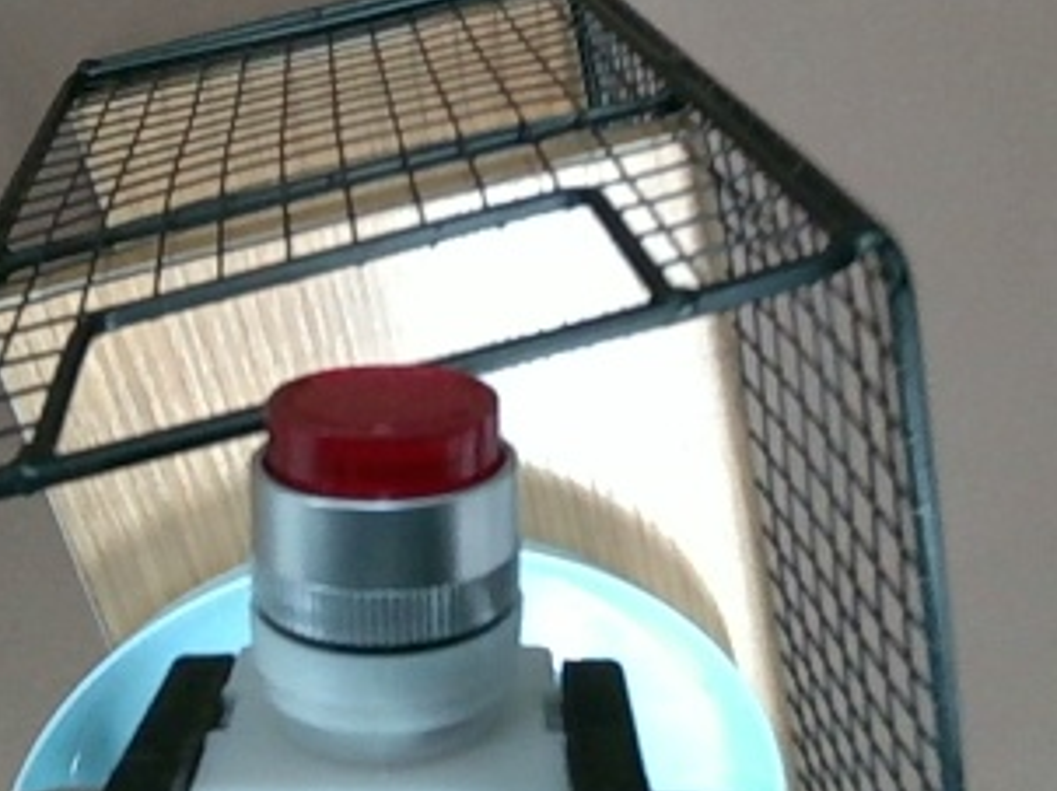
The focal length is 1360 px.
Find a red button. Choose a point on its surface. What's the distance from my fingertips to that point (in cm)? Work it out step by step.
Where the fingertips would meet: pixel (395, 783), depth ~ 16.4 cm
Red button: pixel (355, 432), depth ~ 13.3 cm
Forward = object depth - fingertip depth = 13.3 - 16.4 = -3.1 cm
Right of the fingertips ~ -0.2 cm
Down from the fingertips ~ -4.6 cm
Straight-line distance = sqrt(forward**2 + right**2 + down**2) = sqrt((-3.1)**2 + (-0.2)**2 + (-4.6)**2) = 5.6 cm
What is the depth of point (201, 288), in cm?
23.3
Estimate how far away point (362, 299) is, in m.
0.281
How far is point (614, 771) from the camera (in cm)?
13.2
